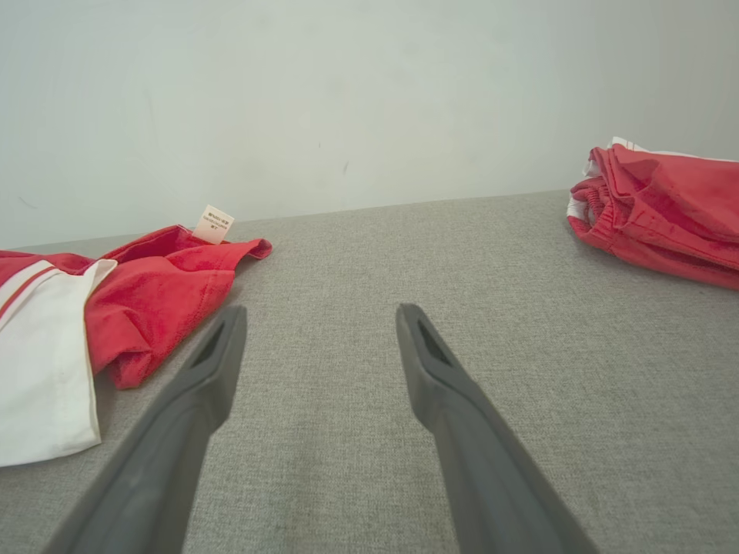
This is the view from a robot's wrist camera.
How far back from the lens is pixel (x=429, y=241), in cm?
I'd estimate 31.1 centimetres.
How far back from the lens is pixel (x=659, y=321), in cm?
I'd estimate 21.6 centimetres.
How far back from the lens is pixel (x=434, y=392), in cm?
I'd estimate 8.3 centimetres.
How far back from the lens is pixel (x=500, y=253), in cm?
I'd estimate 28.5 centimetres.
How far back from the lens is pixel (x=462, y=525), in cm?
I'd estimate 6.7 centimetres.
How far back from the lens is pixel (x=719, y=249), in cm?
I'd estimate 21.8 centimetres.
